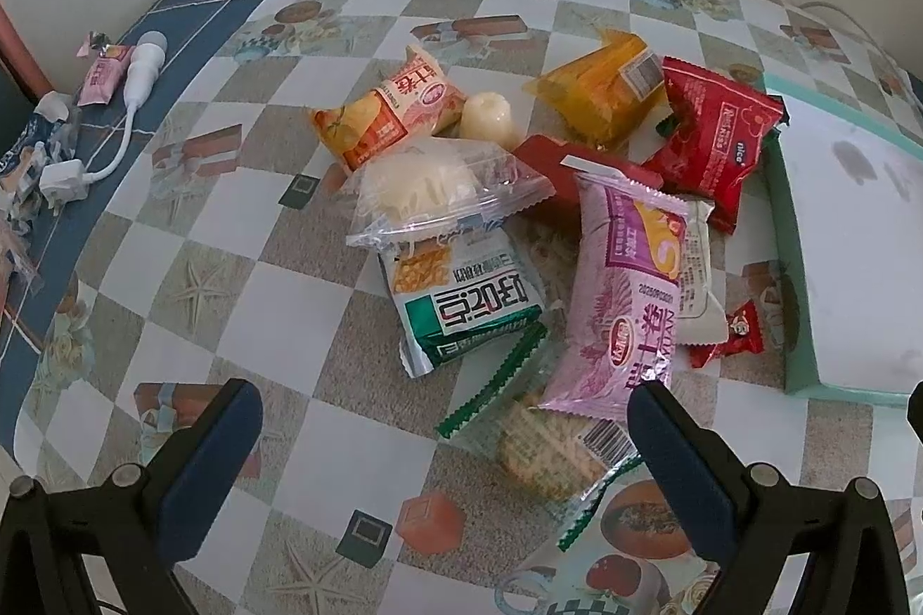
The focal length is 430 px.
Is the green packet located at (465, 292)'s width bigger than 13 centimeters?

no

